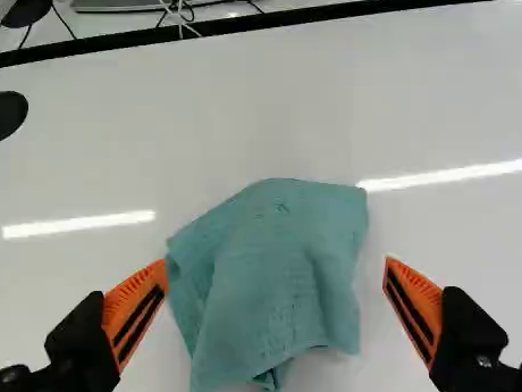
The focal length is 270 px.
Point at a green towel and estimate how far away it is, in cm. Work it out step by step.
Position in the image: (271, 274)
Edges: (261, 180), (281, 385)
Size in pixels = √((281 − 261)² + (385 − 180)²) = 206 px
Real size ≈ 19.6 cm
Distance = focal length × real size / size in pixels = 270 × 19.6 / 206 = 25.7 cm
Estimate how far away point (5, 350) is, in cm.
26.2
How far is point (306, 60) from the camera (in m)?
0.387
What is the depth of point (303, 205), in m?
0.274
